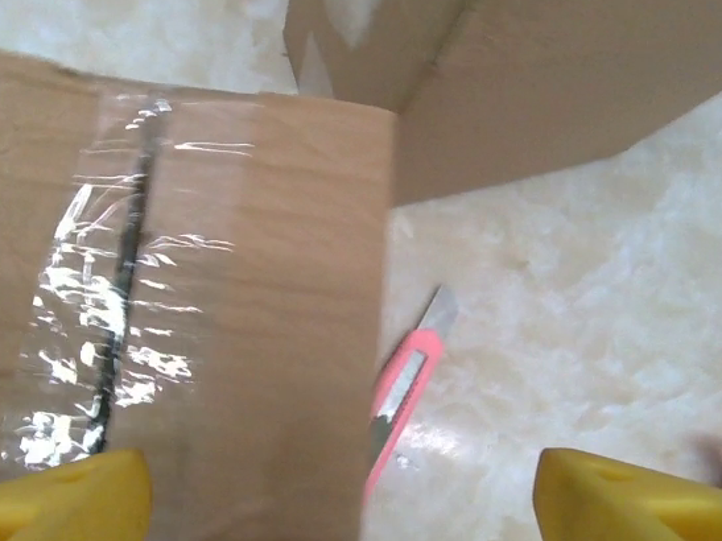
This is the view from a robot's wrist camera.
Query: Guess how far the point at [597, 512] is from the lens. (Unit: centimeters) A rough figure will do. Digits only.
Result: 8
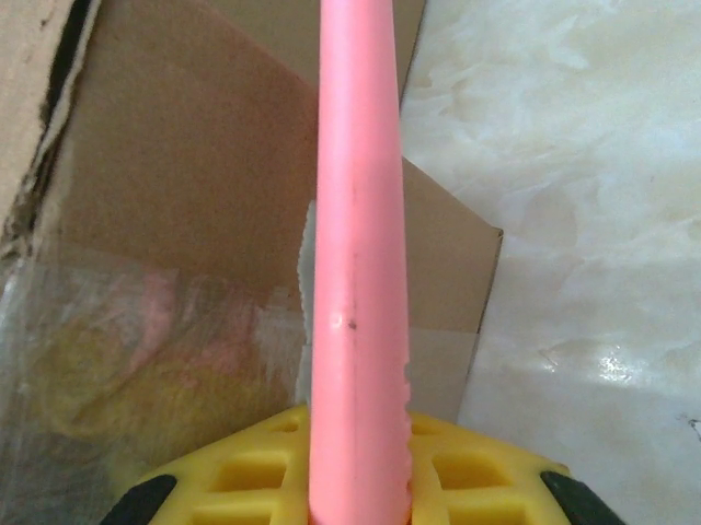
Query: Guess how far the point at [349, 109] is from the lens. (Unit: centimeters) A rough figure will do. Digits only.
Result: 6
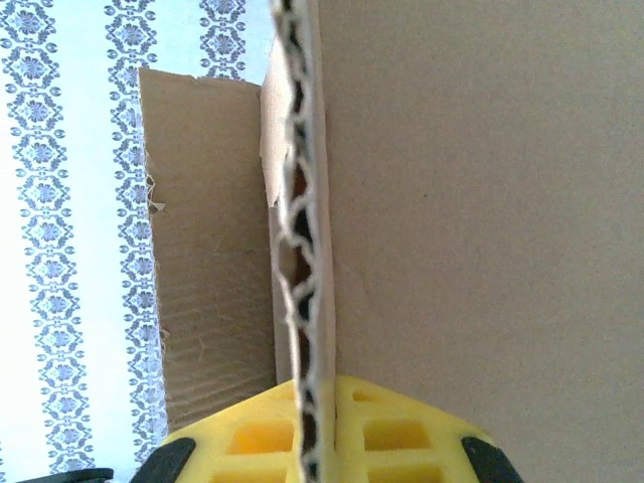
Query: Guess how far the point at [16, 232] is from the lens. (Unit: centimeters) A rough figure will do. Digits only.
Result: 60
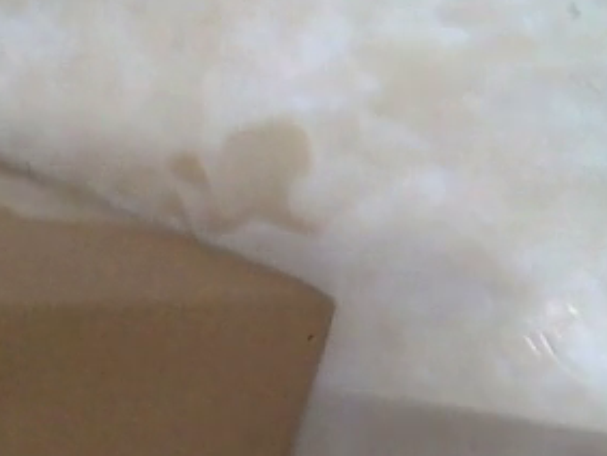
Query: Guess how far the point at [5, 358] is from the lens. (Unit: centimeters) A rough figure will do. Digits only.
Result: 10
